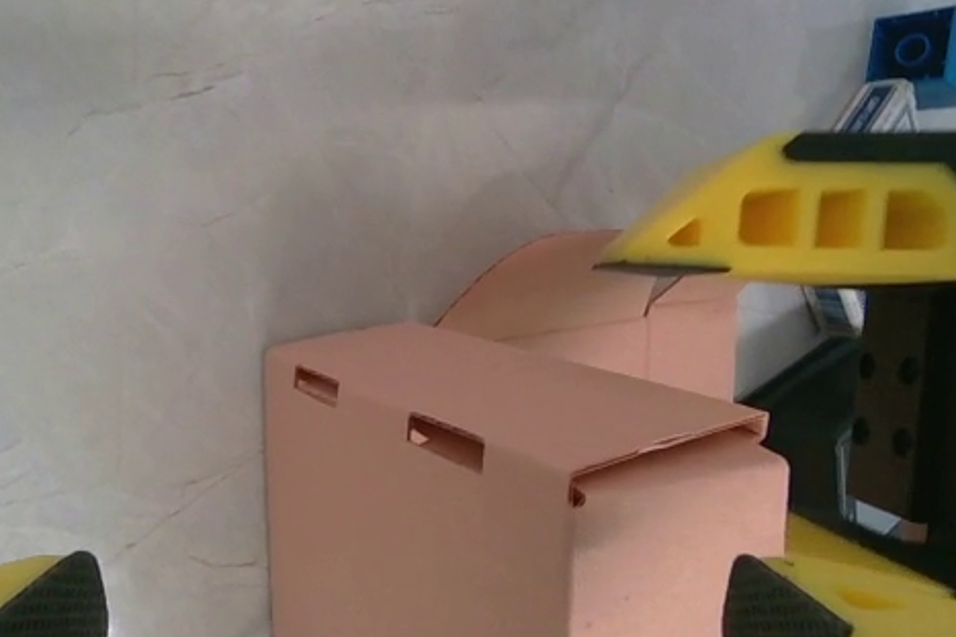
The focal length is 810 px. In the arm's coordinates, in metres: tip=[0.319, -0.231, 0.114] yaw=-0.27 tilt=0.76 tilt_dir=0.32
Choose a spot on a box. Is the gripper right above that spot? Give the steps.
Box: pixel (459, 601)
Going straight down, the gripper lands at: (124, 443)
Offset right in the picture ≈ 0.025 m
Offset up in the picture ≈ -0.014 m
Picture right, in the arm's axes = (cos(yaw), sin(yaw)) = (cos(-0.27), sin(-0.27)) = (0.964, -0.267)
Picture up, in the arm's axes = (-sin(yaw), cos(yaw)) = (0.267, 0.964)
Move = offset right · picture right + offset up · picture up = 0.025 · (0.964, -0.267) + (-0.014) · (0.267, 0.964) = (0.020, -0.020) m
Target = tip + move = (0.319, -0.231) + (0.020, -0.020) = (0.339, -0.251) m
Distance to move = √(0.020² + (-0.020)²) = 0.028 m
Lined up (within 0.02 m)? 0.028 ≥ 0.02, so no
